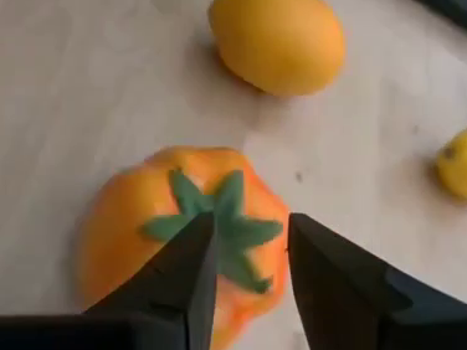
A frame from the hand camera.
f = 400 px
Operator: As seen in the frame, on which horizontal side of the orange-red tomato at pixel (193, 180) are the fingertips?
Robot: right
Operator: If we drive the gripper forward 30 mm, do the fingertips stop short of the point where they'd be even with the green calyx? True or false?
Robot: false
